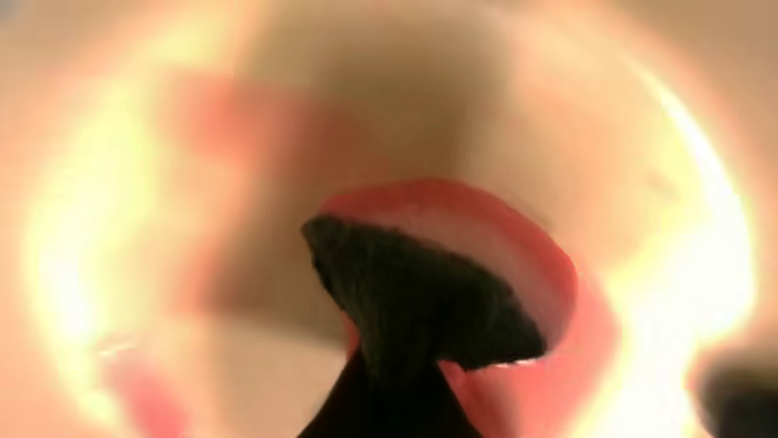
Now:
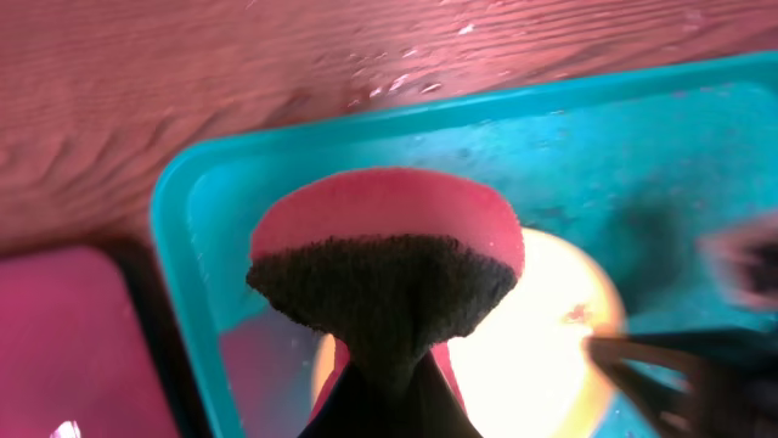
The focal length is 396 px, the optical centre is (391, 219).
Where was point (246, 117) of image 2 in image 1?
out of view
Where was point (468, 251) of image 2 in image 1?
moved
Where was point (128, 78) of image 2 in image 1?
out of view
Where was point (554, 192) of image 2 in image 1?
out of view
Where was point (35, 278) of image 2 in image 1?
out of view
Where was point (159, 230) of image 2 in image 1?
out of view
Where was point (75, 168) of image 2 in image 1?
out of view
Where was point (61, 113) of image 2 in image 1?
out of view
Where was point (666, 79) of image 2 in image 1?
out of view
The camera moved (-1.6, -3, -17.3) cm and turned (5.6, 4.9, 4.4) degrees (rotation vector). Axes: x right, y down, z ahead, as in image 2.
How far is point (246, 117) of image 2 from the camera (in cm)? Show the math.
In image 1: out of view, so can't triangulate
Estimated depth: about 24.2 cm
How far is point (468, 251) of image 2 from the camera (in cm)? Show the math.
In image 1: it moved, so can't triangulate
Estimated depth: about 7.4 cm
